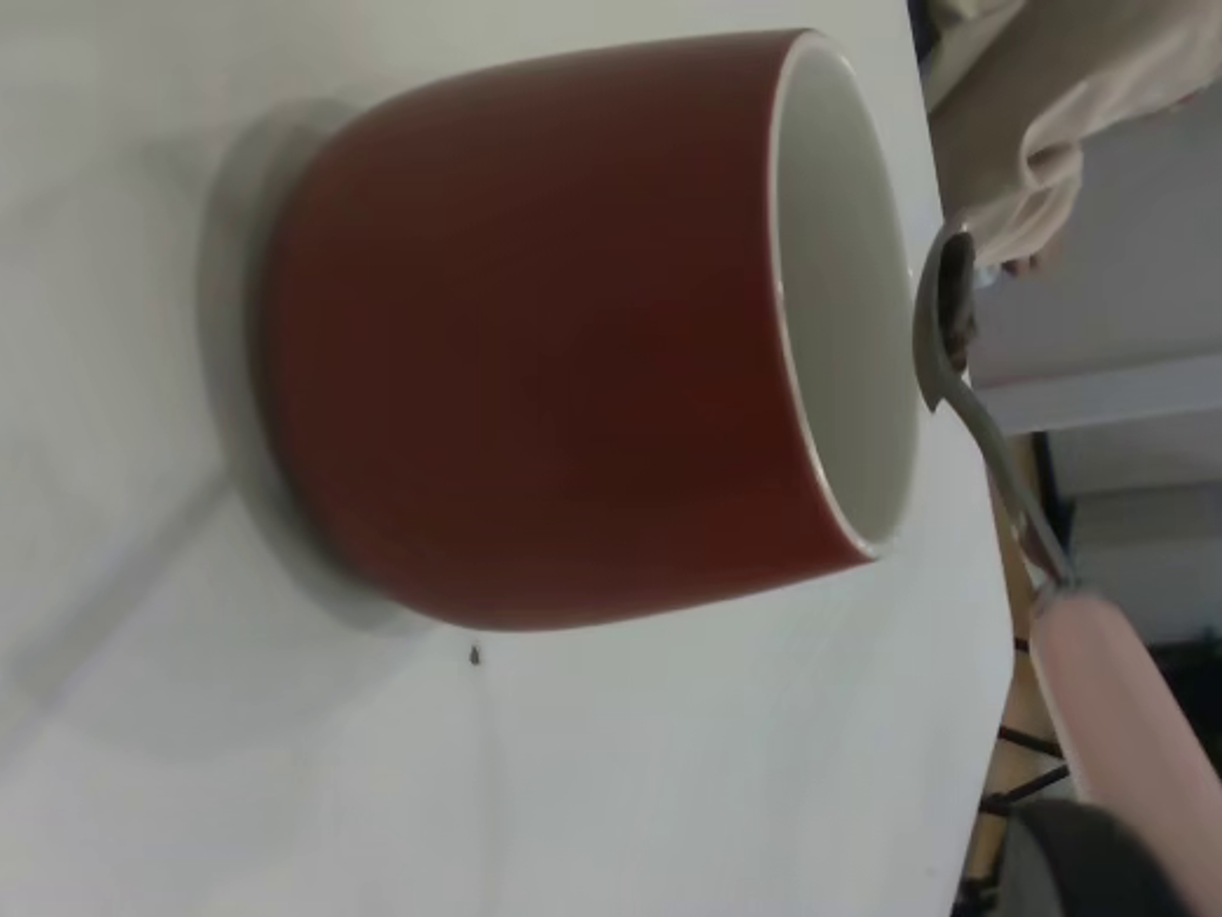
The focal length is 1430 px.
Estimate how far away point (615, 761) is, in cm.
33.4
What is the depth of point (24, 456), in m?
0.187
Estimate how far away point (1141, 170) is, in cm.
144.5
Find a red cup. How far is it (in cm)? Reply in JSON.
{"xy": [585, 315], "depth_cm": 19.4}
